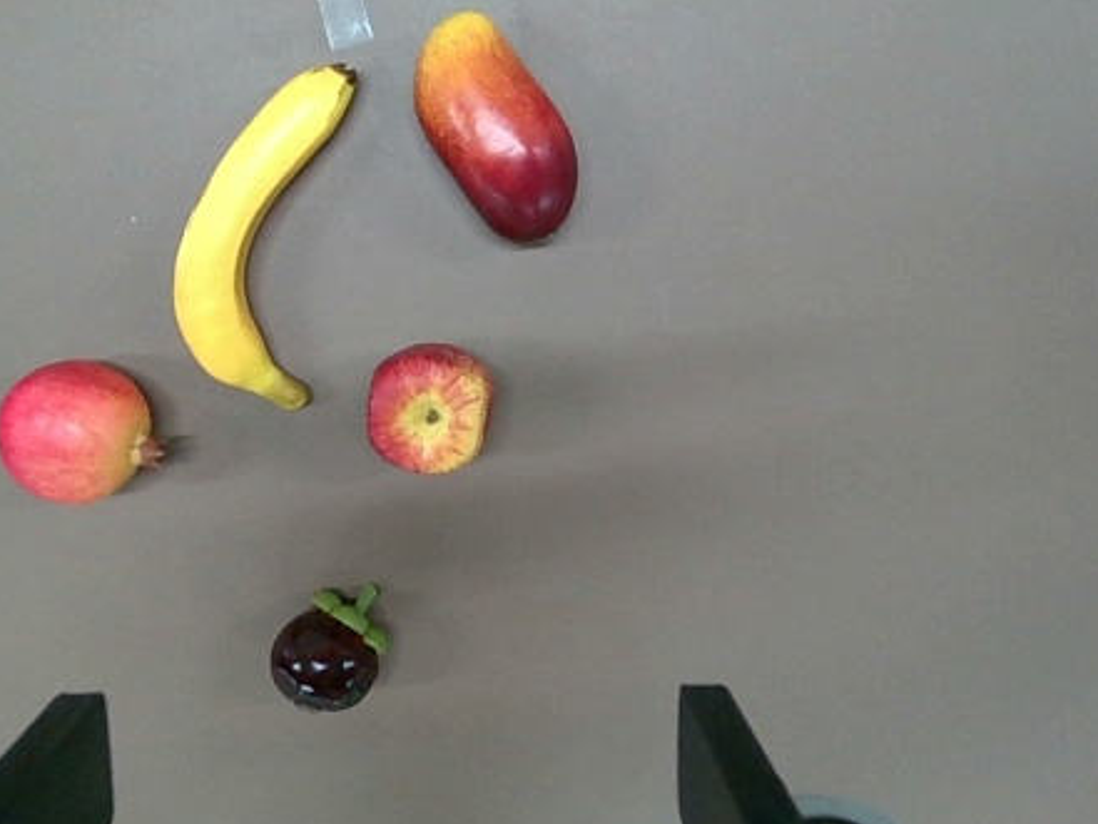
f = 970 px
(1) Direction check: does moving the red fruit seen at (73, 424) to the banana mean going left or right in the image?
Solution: Right.
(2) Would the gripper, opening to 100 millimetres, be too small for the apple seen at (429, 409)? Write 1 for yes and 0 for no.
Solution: 0
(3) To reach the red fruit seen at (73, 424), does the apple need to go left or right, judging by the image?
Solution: Left.
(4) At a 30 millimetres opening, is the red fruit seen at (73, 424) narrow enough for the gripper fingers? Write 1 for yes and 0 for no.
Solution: 0
